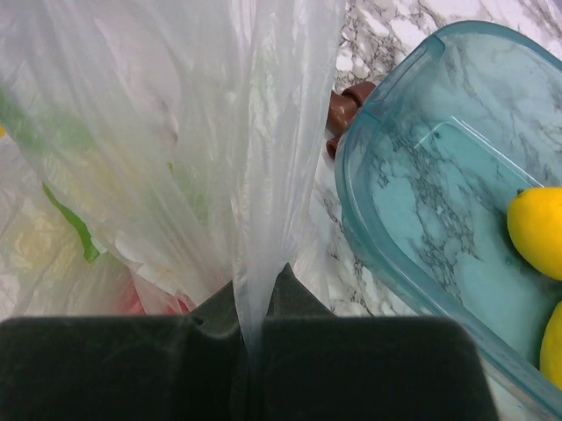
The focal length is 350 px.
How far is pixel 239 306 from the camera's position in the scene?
86 mm

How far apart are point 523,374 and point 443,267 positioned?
0.369ft

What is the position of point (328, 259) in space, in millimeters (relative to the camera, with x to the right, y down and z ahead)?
(36, 37, 272)

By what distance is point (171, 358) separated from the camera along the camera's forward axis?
35mm

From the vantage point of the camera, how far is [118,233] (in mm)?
191

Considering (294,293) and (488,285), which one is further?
(488,285)

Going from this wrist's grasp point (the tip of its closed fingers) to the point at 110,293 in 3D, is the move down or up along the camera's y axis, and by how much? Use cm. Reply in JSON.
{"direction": "down", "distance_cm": 3.4}

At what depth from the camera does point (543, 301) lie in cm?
30.2

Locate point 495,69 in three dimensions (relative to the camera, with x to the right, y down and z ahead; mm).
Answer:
(196, -132, 315)

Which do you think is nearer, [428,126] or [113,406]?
[113,406]

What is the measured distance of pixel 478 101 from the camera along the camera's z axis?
14.55 inches

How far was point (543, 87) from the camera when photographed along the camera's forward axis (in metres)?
0.31

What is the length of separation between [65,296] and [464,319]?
242mm

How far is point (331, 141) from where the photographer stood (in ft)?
0.94

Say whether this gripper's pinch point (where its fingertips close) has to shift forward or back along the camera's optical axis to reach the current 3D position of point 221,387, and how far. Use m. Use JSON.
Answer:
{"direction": "back", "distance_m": 0.094}

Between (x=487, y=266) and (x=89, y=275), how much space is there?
1.044ft

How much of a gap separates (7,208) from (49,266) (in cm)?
4.8

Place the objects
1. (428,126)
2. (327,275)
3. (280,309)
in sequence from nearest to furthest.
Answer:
1. (280,309)
2. (327,275)
3. (428,126)

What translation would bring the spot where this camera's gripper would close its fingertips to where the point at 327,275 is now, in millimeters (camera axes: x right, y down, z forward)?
(40, 30, 118)

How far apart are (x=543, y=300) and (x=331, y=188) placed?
215mm

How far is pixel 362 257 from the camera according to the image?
0.28m

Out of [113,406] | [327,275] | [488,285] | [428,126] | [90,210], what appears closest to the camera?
[113,406]

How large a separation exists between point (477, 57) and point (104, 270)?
0.34 metres

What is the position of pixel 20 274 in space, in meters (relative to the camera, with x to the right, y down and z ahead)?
(-0.166, 0.040, 0.215)

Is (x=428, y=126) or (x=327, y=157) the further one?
(x=428, y=126)

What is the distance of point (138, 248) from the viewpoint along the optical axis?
0.19 m

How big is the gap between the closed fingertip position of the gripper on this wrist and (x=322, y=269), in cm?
12.7
